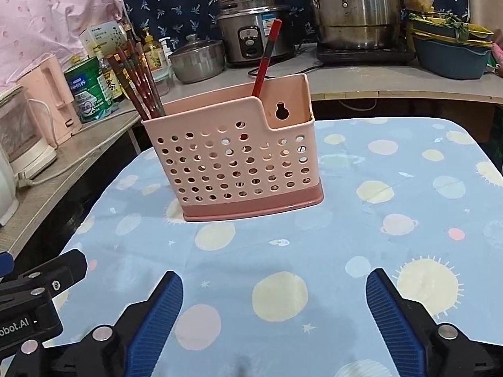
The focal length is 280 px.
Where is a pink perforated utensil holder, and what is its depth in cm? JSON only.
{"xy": [239, 165], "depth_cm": 30.6}
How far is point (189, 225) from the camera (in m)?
0.355
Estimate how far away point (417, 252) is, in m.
0.255
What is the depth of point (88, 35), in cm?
80.2
